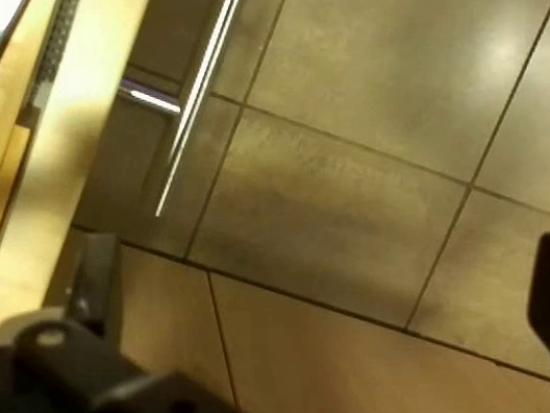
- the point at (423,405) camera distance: 32.8 inches
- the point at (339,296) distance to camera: 44.2 inches
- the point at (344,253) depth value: 43.6 inches
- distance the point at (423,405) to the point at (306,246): 12.7 inches
